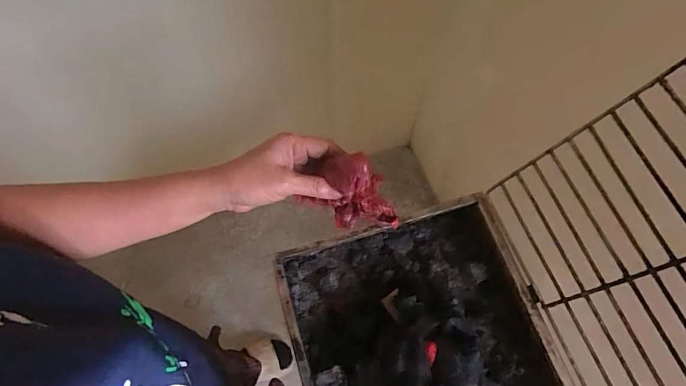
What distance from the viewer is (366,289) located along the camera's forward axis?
0.58 metres

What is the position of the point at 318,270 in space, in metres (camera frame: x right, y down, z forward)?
(-0.036, 0.113, 0.608)

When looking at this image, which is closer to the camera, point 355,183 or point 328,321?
point 355,183

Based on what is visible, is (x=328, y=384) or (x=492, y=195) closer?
(x=328, y=384)

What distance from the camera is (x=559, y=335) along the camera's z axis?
20.14 inches

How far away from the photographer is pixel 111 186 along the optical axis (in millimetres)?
369

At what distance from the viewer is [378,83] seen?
1.06 m

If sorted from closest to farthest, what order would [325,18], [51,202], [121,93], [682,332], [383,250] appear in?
[51,202]
[682,332]
[383,250]
[325,18]
[121,93]

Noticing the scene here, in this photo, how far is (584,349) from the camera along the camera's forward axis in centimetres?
49.3

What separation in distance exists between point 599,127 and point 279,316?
3.737ft

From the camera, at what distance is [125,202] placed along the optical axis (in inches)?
14.13

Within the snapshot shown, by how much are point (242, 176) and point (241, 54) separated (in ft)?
2.23

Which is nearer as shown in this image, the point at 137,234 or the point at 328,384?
the point at 137,234

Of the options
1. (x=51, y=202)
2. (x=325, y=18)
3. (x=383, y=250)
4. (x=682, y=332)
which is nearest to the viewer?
(x=51, y=202)

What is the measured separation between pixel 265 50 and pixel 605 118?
72.6 centimetres

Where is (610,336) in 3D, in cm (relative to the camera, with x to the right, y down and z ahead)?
(29.8, 16.0, 46.5)

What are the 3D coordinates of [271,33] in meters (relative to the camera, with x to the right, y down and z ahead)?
(-0.156, -0.347, 0.906)

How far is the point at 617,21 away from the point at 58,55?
3.768 ft

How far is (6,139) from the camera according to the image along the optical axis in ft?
3.34

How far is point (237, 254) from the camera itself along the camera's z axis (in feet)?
4.86

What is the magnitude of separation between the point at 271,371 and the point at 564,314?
94.2cm

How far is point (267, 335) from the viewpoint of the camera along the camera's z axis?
4.397 feet

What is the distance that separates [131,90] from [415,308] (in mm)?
862
